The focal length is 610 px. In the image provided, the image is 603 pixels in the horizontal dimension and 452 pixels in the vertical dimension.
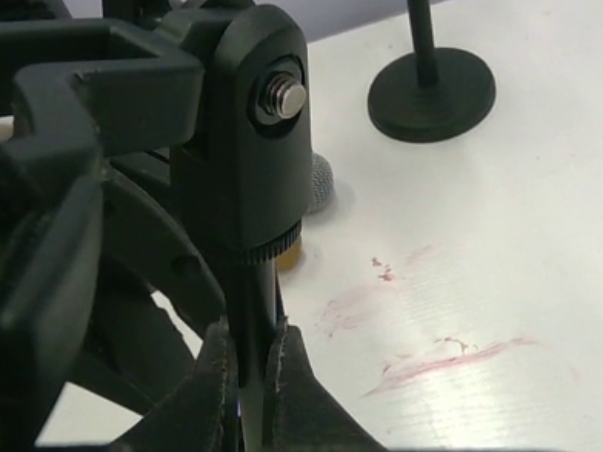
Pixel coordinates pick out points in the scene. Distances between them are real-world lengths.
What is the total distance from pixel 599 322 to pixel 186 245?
310 mm

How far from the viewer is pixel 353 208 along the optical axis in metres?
0.492

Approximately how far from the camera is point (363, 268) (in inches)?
17.85

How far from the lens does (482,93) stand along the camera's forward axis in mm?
519

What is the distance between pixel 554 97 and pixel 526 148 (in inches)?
2.43

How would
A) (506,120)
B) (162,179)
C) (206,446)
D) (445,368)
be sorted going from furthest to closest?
(506,120)
(445,368)
(162,179)
(206,446)

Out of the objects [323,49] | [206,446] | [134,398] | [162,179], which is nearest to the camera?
[206,446]

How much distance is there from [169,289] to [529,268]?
31.1cm

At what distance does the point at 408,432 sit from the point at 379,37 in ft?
1.343

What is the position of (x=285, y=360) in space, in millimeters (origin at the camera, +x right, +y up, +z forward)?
(-3, -26, 116)

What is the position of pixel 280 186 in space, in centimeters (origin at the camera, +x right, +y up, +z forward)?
(-0.4, 0.7, 10.4)

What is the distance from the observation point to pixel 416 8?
476 millimetres

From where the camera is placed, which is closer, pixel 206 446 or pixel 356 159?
pixel 206 446

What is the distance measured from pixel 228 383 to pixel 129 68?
0.054m

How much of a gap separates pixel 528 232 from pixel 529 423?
142mm

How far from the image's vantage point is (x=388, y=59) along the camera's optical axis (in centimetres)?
59.9

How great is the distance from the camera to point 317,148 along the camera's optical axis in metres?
0.548

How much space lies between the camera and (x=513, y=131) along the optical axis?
498 mm

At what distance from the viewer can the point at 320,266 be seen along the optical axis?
0.465 metres

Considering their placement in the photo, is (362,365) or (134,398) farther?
(362,365)

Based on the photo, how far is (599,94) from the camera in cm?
50.0

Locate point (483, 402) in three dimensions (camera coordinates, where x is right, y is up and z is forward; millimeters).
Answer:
(112, -109, 368)

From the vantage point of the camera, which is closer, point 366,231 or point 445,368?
point 445,368
